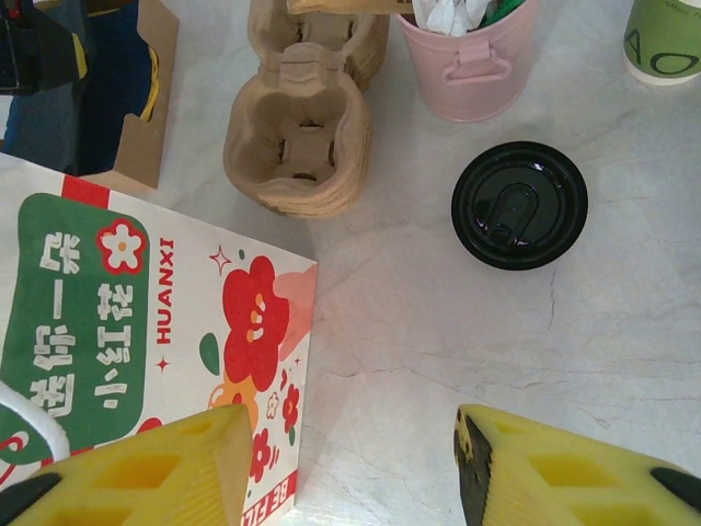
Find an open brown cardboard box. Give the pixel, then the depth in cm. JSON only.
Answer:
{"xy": [148, 99], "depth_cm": 44.3}

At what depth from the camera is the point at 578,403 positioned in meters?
0.309

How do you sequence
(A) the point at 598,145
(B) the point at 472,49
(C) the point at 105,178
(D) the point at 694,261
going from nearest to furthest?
1. (B) the point at 472,49
2. (D) the point at 694,261
3. (A) the point at 598,145
4. (C) the point at 105,178

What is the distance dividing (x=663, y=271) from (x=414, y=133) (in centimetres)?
21.9

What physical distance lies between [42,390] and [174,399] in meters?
0.067

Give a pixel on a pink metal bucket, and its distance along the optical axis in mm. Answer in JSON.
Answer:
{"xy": [471, 66], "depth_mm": 286}

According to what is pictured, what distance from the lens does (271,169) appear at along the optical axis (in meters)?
0.357

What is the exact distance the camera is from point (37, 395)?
14.8cm

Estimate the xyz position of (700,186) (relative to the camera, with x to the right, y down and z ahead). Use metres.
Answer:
(0.255, -0.056, 0.307)

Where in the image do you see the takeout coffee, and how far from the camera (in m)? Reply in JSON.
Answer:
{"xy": [519, 205], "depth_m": 0.317}

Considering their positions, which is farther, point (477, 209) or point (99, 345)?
point (477, 209)

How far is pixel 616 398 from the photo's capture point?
11.89 inches

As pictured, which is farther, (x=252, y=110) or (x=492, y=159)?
(x=252, y=110)

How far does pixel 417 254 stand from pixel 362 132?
113 mm

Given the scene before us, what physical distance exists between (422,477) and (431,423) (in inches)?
1.63

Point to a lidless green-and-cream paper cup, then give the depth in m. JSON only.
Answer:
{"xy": [665, 38], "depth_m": 0.277}

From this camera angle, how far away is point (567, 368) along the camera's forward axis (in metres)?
0.315

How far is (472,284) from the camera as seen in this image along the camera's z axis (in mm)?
345

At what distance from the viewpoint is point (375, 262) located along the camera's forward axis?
37.3 cm

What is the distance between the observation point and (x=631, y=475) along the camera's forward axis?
6.2 centimetres

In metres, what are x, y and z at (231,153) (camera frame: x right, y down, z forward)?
(-0.087, -0.085, 0.330)
